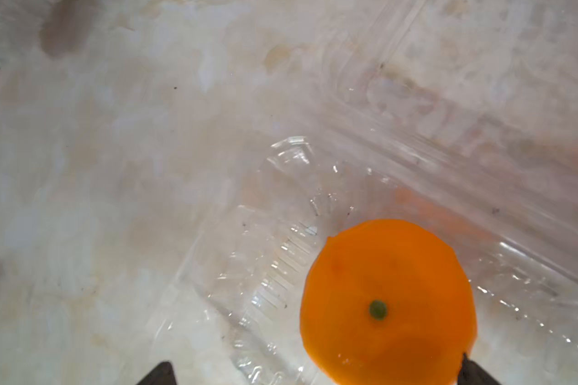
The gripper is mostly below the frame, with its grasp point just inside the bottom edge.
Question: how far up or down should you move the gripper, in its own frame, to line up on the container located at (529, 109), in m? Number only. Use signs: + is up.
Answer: +0.059

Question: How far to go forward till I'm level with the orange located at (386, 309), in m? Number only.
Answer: 0.028

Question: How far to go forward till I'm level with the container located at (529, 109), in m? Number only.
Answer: 0.108

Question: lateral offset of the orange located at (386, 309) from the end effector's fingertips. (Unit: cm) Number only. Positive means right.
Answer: +2.8

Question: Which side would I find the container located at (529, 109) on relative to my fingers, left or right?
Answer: right

